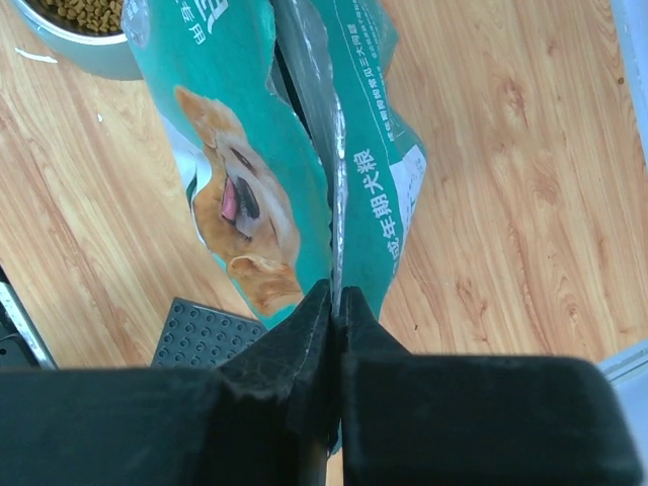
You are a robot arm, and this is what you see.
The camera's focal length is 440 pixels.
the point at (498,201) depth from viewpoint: 49.2 centimeters.
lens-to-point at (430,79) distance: 46.0 centimeters.
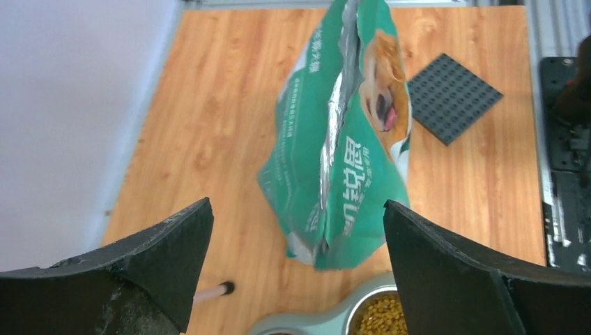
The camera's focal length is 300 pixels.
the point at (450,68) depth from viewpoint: 52.2 centimeters.
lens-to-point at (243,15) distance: 66.0 centimeters.
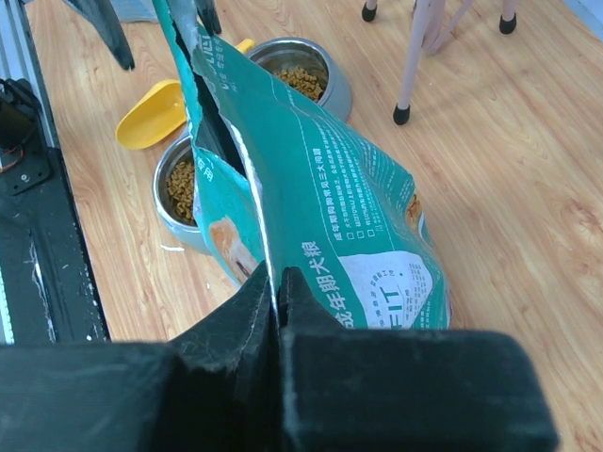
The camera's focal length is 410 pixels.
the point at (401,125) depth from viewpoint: 51.0 centimeters.
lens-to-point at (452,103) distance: 50.8 centimeters.
